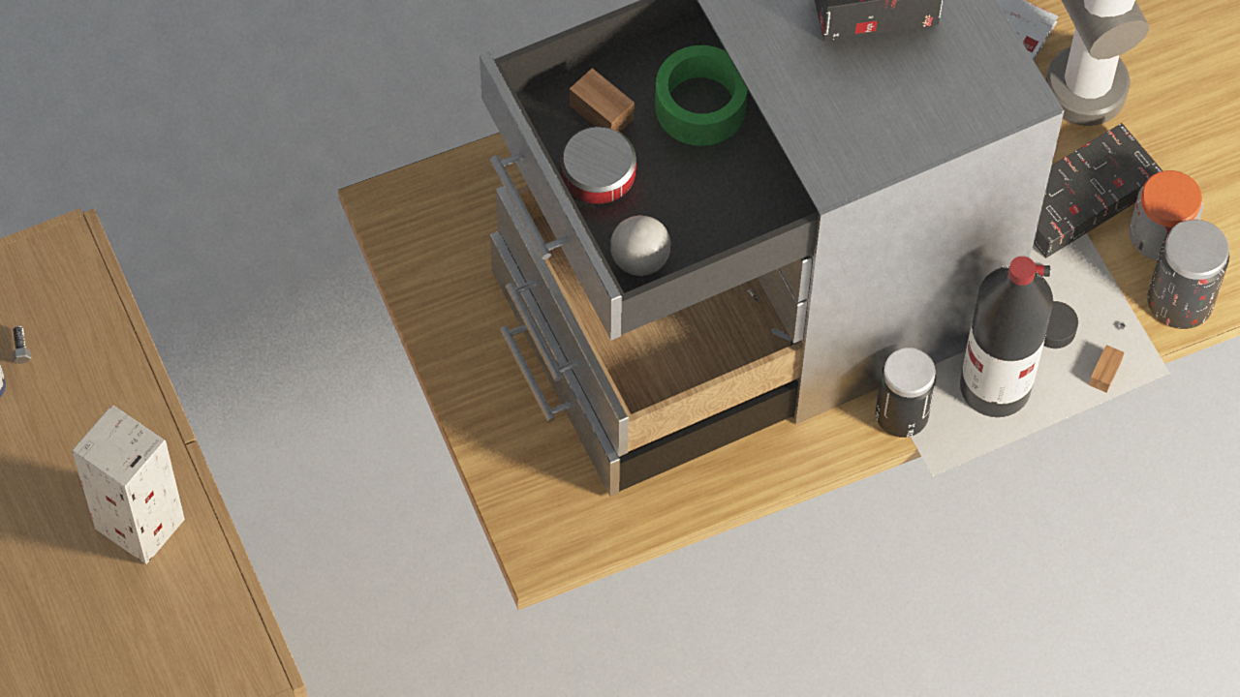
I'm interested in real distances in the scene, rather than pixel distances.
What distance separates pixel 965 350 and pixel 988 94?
537 mm

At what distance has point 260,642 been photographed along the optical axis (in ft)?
13.137

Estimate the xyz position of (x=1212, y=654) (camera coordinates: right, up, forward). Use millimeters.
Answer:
(843, -436, 5228)

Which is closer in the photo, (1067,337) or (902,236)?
(902,236)

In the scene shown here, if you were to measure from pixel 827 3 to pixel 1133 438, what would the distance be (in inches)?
60.28

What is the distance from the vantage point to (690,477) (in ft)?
14.575

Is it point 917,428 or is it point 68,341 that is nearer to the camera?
point 68,341

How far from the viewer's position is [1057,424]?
17.673ft

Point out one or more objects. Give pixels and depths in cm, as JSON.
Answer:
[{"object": "cylinder", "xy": [1061, 326], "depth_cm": 451.0}, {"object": "block", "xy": [1106, 369], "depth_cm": 448.5}]

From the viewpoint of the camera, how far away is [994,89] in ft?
13.349

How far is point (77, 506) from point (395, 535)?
1.260 metres

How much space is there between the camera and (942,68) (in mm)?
4080

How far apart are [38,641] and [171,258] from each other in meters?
1.562

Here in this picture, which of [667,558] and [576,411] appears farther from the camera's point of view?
[667,558]

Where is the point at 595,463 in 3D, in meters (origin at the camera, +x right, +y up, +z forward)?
(-0.030, -0.138, 4.425)

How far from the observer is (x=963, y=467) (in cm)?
535.5

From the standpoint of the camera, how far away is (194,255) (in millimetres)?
5499

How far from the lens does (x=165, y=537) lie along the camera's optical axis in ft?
13.277
